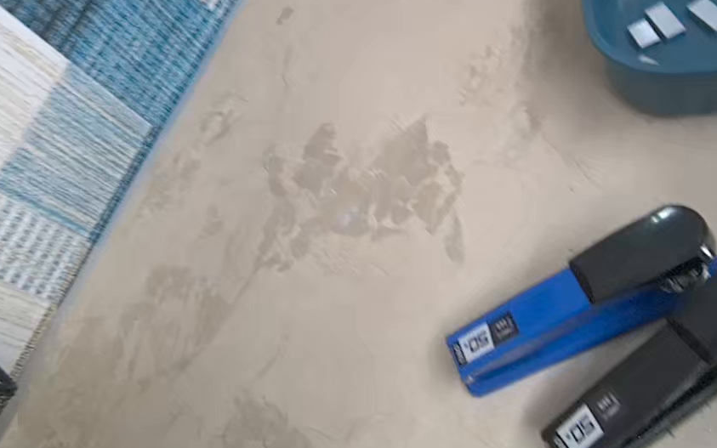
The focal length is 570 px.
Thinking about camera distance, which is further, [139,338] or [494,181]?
[139,338]

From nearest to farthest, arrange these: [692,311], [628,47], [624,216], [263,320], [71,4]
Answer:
[692,311]
[624,216]
[628,47]
[263,320]
[71,4]

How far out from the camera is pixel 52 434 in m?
0.488

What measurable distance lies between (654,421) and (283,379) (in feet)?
0.757

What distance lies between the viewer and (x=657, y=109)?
0.359 m

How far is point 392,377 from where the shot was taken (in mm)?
384

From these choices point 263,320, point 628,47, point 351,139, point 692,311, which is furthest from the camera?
point 351,139

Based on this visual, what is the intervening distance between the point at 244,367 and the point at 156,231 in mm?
169

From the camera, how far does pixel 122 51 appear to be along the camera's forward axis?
0.558m

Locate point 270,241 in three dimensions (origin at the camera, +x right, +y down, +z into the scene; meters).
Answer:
(-0.074, 0.011, 0.467)

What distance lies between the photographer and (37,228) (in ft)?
1.764

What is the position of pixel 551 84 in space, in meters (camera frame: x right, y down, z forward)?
(0.137, -0.096, 0.414)

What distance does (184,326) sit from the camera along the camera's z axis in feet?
1.545

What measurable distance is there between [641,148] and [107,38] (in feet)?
1.567

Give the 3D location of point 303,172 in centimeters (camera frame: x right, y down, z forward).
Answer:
(-4.9, -4.3, 48.0)

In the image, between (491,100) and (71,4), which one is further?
(71,4)

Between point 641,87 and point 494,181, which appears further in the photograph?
point 494,181

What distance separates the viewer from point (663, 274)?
0.292 meters

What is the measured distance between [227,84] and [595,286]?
0.402m

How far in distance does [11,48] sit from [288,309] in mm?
326

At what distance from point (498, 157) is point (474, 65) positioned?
0.083 metres

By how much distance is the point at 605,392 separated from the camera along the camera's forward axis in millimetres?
293

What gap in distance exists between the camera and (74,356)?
1.679 ft
